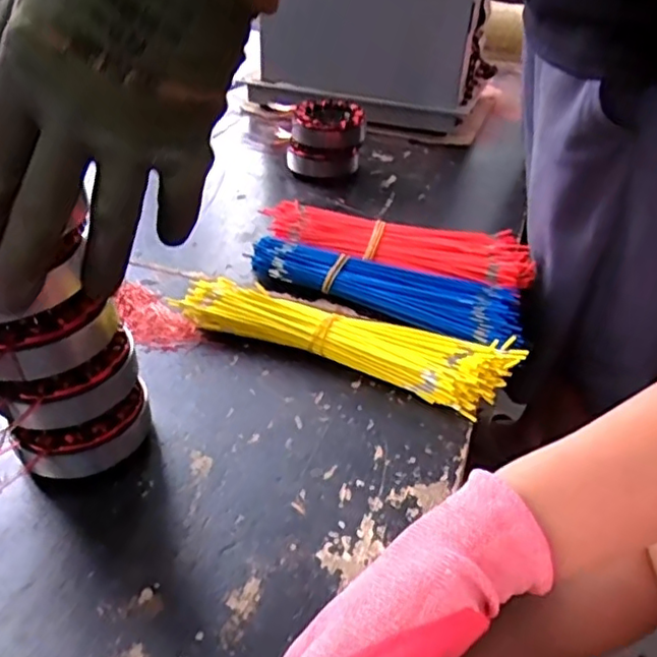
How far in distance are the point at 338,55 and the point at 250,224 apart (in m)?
0.33

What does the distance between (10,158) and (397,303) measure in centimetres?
34.2

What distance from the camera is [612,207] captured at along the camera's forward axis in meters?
0.53

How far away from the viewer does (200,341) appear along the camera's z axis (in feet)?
1.74

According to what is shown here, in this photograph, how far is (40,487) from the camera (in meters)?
0.41

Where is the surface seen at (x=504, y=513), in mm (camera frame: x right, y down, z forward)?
(70, 73, 256)

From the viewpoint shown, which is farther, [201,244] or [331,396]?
[201,244]

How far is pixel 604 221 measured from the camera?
531mm

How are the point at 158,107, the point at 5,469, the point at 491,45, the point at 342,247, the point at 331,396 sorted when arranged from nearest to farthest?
the point at 158,107, the point at 5,469, the point at 331,396, the point at 342,247, the point at 491,45

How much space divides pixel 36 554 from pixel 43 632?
0.162ft

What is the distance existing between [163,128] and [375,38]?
2.090 feet

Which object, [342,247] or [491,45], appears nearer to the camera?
[342,247]

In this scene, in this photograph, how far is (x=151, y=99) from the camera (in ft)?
0.89

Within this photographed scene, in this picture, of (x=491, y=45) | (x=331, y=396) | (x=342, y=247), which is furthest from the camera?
(x=491, y=45)

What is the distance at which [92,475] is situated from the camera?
0.42 metres

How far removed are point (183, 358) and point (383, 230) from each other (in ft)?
0.77

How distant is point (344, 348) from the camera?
49.3cm

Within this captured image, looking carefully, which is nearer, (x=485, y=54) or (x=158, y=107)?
(x=158, y=107)

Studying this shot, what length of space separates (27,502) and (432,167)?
2.033ft

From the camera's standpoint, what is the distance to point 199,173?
12.31 inches

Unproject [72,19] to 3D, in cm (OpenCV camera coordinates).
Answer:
(-10.2, -12.3, 25.7)

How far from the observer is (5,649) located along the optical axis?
0.33 m

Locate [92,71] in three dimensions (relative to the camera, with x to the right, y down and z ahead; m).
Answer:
(-0.097, -0.105, 0.265)
